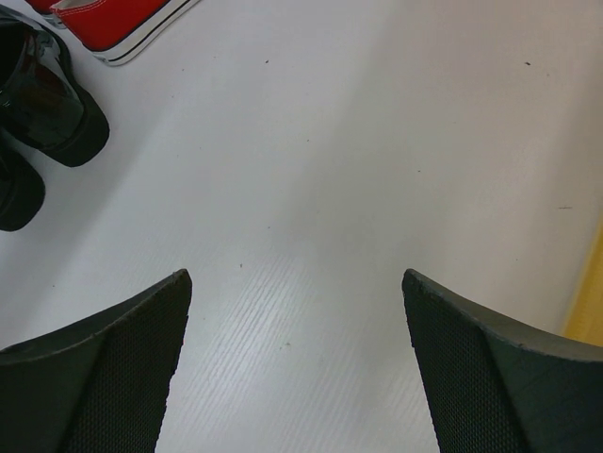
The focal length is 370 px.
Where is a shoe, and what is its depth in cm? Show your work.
Pixel: (22, 184)
Edge pixels: (22, 158), (22, 227)
Apparent size = 227 - 158 = 69 px
Real size ~ 7.7 cm
Depth = focal length * real size / apparent size = 370 * 7.7 / 69 = 41.3 cm
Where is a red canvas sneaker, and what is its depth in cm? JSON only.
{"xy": [116, 28], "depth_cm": 40.4}
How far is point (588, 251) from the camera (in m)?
0.292
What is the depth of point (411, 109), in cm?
35.2
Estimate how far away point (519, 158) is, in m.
0.321
